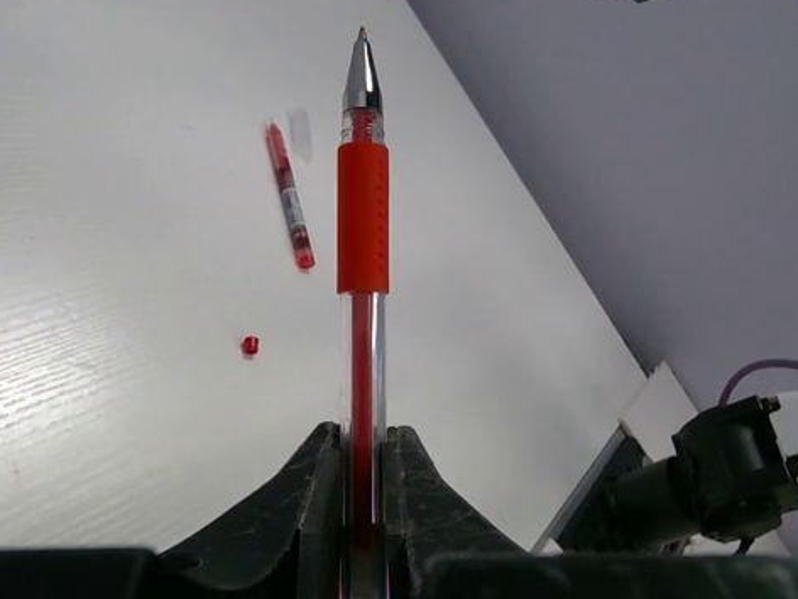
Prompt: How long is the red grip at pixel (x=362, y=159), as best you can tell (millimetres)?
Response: 29 millimetres.

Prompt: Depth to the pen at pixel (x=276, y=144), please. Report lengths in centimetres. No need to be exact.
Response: 45 centimetres.

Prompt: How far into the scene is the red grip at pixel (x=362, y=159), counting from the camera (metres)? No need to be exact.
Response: 0.13 metres.

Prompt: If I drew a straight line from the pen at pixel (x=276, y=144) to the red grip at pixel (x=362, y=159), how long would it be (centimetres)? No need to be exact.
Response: 35 centimetres.

